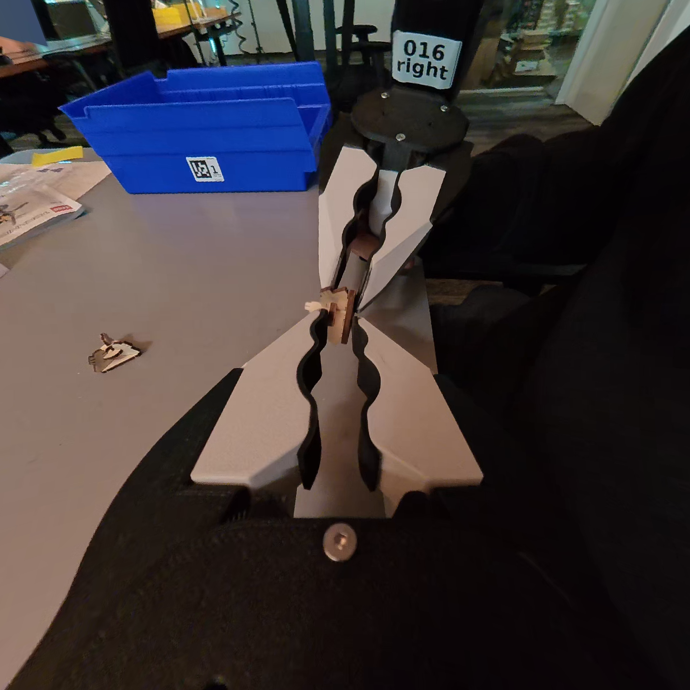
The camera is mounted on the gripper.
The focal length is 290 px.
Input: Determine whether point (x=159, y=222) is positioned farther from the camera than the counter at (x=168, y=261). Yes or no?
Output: yes
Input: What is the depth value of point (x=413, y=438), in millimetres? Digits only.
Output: 73
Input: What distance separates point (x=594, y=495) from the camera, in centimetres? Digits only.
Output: 12.9
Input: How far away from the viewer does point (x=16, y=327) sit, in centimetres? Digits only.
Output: 25.9
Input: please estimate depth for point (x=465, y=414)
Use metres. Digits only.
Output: 0.080
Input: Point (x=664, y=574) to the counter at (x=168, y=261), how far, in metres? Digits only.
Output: 0.407
